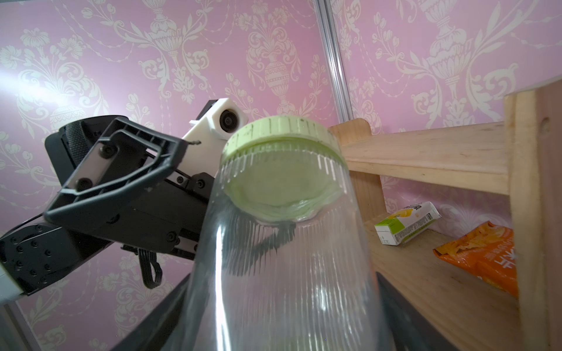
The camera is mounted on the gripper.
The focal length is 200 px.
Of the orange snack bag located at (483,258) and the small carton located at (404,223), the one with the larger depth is the small carton.
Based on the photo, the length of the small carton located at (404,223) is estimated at 14.8 centimetres.
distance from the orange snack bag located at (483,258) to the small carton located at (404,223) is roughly 14.1 centimetres
